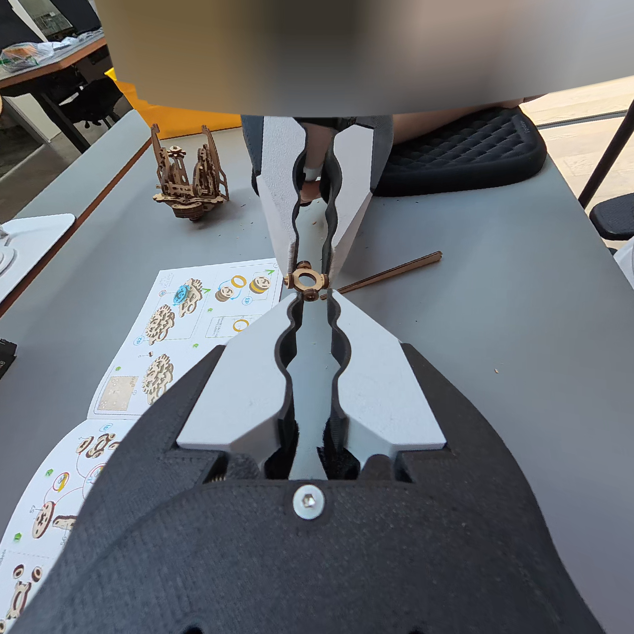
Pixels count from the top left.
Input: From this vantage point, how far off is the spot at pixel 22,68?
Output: Approx. 159.5 centimetres.
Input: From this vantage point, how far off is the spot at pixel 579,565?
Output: Approx. 11.6 centimetres.
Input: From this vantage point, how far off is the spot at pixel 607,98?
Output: Approx. 156.2 centimetres.
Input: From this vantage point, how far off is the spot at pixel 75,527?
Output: Approx. 5.1 centimetres.
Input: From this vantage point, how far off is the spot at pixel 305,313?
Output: Approx. 22.0 centimetres.
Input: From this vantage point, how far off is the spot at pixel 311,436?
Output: Approx. 16.7 centimetres.
